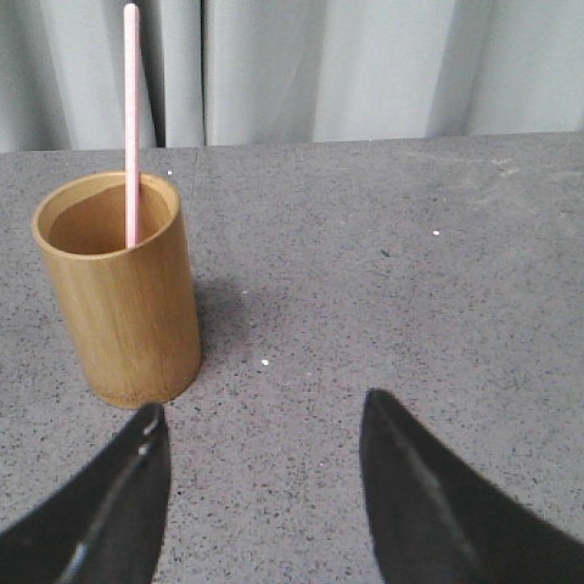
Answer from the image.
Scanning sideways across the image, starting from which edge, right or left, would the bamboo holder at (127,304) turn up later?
right
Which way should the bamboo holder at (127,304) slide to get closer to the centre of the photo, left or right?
right
